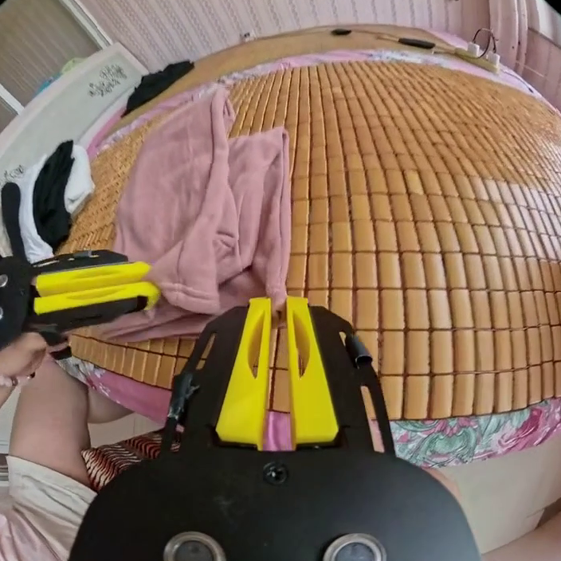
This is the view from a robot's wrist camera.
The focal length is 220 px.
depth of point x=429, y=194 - 22.4cm
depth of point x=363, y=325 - 19.1cm
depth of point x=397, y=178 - 24.3cm
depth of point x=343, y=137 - 29.7cm
